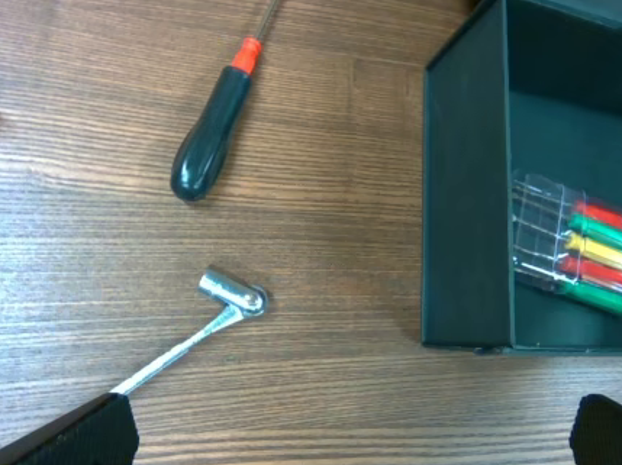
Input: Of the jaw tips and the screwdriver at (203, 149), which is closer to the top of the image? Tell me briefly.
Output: The screwdriver at (203, 149) is nearer the top of the image than the jaw tips.
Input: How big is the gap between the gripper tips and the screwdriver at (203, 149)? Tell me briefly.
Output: Around 7.0 inches to the screwdriver at (203, 149).
